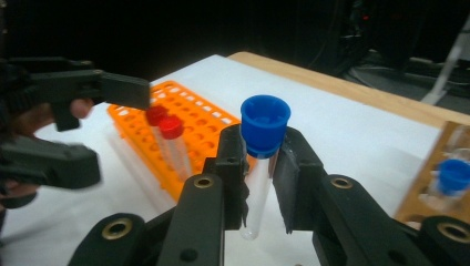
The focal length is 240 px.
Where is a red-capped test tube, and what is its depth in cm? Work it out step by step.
Position in the image: (175, 151)
Opposite edges: (164, 150), (185, 146)
Apparent size = √((185 − 164)² + (150 − 146)²) = 21 px
Real size ≈ 2.0 cm
Depth = focal length × real size ÷ apparent size = 240 × 2.0 ÷ 21 = 22.9 cm
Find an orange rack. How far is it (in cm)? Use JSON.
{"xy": [206, 119], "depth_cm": 33.1}
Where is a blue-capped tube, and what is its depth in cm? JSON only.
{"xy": [265, 109], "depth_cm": 7.4}
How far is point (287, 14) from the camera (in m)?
1.43
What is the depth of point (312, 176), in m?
0.07
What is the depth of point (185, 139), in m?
0.30
